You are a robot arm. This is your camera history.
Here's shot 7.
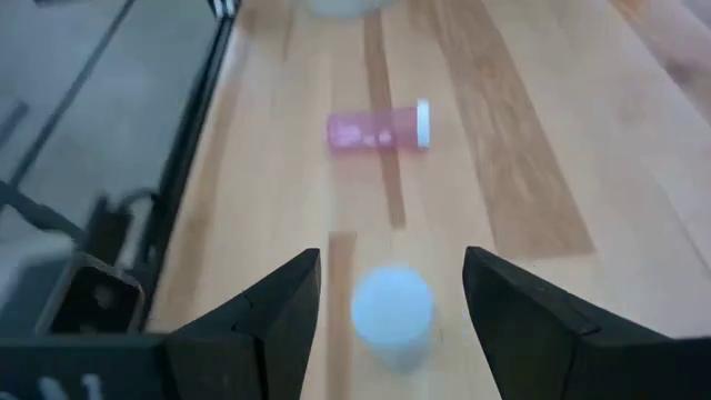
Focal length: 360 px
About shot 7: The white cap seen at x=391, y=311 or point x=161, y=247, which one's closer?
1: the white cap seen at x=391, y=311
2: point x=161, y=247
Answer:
1
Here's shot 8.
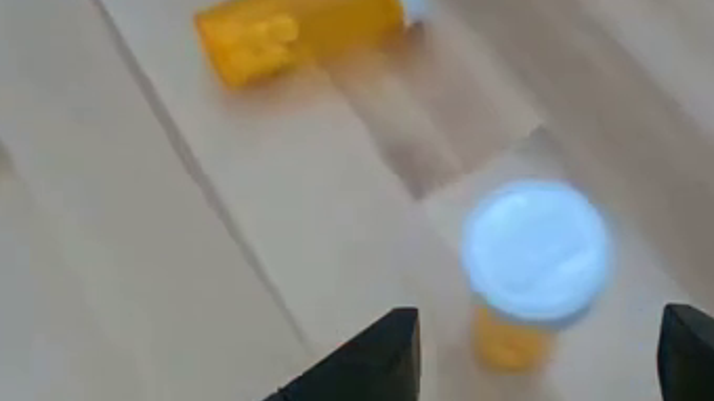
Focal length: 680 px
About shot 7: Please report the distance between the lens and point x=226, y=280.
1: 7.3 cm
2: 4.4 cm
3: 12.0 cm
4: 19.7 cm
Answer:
4
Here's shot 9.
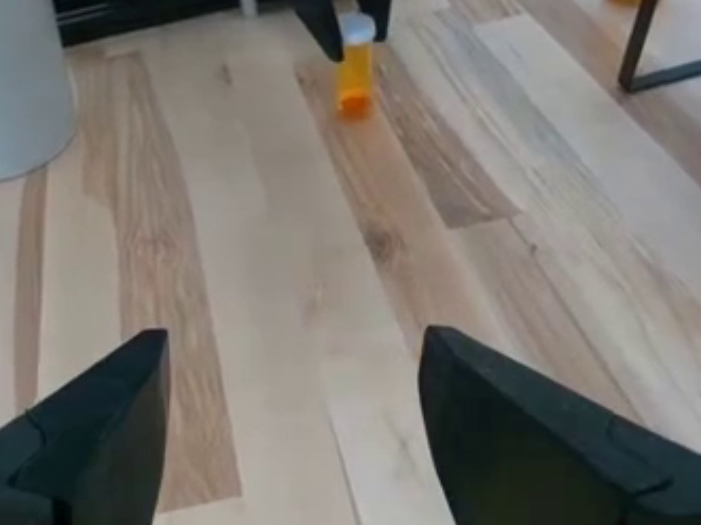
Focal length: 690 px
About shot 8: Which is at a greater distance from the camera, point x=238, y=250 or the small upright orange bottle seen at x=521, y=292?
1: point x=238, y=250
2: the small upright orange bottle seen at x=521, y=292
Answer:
1
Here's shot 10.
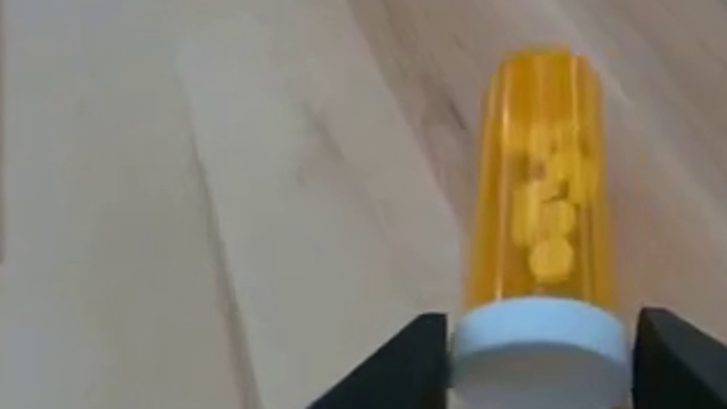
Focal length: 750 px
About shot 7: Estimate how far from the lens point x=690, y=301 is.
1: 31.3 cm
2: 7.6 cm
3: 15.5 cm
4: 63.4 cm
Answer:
3
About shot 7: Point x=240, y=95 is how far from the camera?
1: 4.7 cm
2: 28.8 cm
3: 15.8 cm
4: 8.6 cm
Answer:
2
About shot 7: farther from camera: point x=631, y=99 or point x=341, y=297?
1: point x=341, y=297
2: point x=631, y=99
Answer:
2
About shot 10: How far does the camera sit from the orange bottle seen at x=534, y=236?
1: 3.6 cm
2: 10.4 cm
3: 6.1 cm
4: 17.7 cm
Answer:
2
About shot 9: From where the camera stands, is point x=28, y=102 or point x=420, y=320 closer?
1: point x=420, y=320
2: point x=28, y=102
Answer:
1
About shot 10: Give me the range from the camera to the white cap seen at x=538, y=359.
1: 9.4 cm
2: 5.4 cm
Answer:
1
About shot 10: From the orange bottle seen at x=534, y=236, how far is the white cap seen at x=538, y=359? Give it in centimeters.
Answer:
1.9 cm
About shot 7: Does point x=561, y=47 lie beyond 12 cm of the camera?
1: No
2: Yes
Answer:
2
